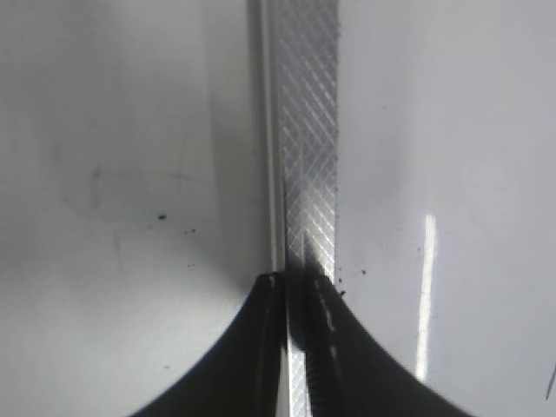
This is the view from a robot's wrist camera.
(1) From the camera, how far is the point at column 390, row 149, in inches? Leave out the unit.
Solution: 4.6
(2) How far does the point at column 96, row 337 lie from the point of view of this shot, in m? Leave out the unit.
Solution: 0.115
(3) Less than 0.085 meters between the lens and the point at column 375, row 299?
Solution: nope
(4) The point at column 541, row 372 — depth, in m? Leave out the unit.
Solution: 0.165
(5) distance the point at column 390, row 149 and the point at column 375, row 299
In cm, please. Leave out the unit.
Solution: 4.6
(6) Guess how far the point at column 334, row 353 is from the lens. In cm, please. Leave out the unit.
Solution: 7.9
